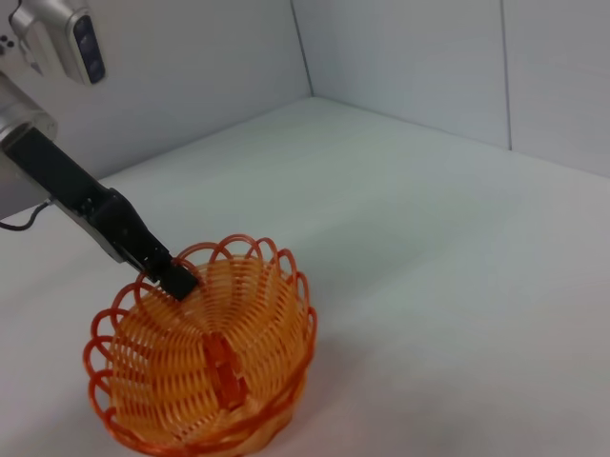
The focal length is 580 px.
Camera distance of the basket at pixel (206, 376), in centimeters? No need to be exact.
Approx. 35 cm
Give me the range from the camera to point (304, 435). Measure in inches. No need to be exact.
Approx. 13 in
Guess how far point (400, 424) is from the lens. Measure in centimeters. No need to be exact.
Approx. 32 cm
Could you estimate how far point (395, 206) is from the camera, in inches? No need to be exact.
Approx. 21 in
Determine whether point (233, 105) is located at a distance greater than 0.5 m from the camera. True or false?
True
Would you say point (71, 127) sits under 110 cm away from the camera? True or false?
True
